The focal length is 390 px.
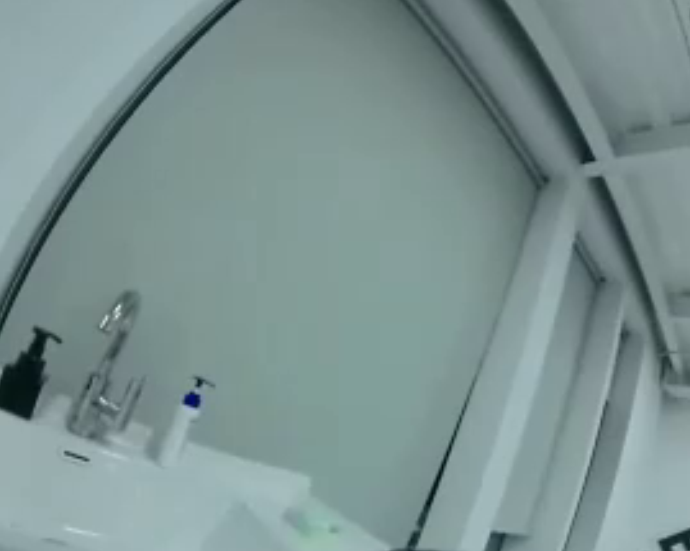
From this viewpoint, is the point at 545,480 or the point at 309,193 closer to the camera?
the point at 309,193

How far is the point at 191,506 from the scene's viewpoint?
56.1 cm

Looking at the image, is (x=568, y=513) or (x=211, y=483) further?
(x=568, y=513)

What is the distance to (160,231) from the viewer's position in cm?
91.4

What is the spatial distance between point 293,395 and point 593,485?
256.4 cm

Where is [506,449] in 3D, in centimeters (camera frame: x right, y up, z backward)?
(63.8, -68.7, -134.6)

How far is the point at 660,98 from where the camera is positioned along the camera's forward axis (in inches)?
56.70

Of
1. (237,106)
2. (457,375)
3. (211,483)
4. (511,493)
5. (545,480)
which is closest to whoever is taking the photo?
(211,483)

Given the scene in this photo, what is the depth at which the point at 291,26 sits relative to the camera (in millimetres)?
1136

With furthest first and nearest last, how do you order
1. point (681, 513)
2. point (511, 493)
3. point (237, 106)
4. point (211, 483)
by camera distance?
point (681, 513), point (511, 493), point (237, 106), point (211, 483)

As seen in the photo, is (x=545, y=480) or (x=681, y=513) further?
(x=681, y=513)

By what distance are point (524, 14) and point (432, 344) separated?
1.359 metres

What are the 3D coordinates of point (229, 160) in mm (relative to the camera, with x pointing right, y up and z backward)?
(-297, 299, -1020)

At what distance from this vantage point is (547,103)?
1629mm

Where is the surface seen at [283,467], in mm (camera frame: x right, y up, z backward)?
(-191, -537, -1021)

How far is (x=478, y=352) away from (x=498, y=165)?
0.857 m

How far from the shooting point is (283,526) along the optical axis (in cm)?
56.6

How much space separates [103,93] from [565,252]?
1.823 meters

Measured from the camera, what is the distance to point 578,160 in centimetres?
178.7

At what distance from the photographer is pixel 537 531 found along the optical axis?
5.568ft

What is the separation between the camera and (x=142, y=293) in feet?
2.881

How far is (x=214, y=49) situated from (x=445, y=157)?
878 millimetres

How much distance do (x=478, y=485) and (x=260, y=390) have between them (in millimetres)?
902
